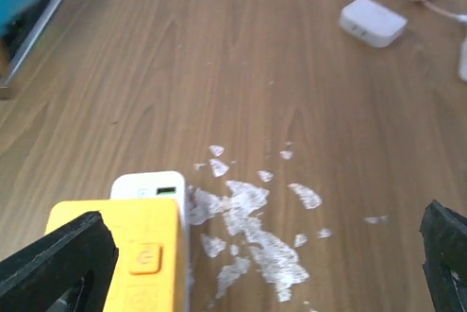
**how wide would u say the white adapter at pixel (x=366, y=20) is
1. 6.8 centimeters
2. 14.4 centimeters**
1

**Let me know the depth of the white adapter at pixel (x=366, y=20).
1. 108.4 centimeters
2. 41.3 centimeters
3. 66.9 centimeters
4. 175.6 centimeters**
2

